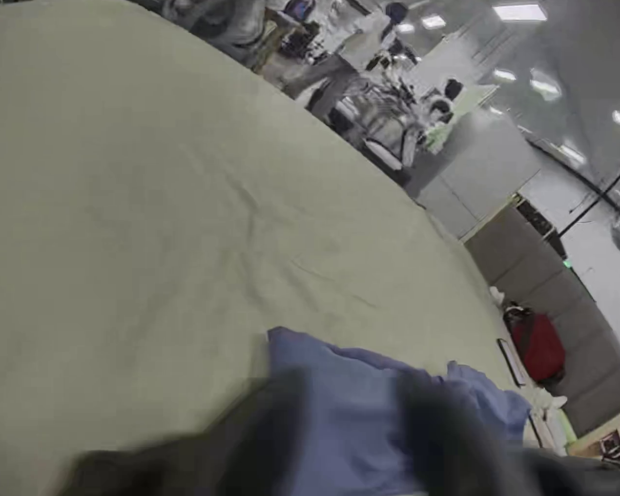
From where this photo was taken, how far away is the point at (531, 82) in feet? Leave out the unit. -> 15.6
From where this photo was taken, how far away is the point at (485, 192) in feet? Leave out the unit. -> 10.0
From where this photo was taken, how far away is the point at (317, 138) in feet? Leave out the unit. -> 2.4
